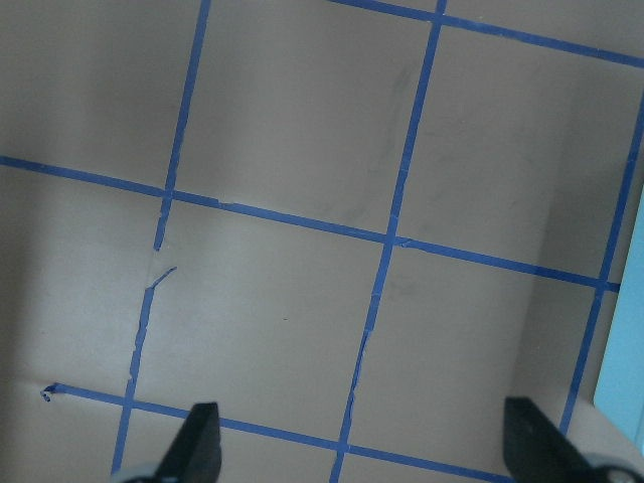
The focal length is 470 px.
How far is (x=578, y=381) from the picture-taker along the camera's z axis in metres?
0.52

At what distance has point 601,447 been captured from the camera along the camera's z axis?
0.53m

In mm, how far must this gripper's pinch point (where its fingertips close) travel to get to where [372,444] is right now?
411

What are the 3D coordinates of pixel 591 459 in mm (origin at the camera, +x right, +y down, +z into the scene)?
(302, 254, 530)

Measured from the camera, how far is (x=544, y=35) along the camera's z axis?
0.50 m

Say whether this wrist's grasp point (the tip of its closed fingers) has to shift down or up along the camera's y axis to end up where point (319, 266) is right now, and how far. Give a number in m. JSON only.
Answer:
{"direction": "up", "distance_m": 0.029}

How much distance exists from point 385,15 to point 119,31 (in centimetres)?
28.6

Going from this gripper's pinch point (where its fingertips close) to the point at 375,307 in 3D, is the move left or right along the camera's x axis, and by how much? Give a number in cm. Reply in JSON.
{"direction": "right", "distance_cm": 4.2}

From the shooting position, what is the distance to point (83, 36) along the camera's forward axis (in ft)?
1.63

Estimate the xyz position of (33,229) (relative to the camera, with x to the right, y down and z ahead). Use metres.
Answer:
(-0.325, -0.009, 0.512)

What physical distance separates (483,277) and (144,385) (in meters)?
0.40

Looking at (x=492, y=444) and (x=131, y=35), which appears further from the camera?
(x=492, y=444)

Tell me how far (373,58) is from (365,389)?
365mm

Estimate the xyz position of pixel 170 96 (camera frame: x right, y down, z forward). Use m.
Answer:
(-0.170, -0.154, 0.502)

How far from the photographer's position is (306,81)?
1.642 ft

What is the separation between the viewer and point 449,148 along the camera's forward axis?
505mm

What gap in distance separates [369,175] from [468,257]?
0.14 metres

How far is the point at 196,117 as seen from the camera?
0.50m

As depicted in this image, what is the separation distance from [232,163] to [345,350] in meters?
0.24

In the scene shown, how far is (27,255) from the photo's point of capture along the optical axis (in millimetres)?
514

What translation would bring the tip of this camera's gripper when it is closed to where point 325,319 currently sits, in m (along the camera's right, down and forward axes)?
(-0.014, 0.031, 0.359)

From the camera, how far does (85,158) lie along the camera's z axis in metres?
0.51

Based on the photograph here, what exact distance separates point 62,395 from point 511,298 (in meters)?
0.52
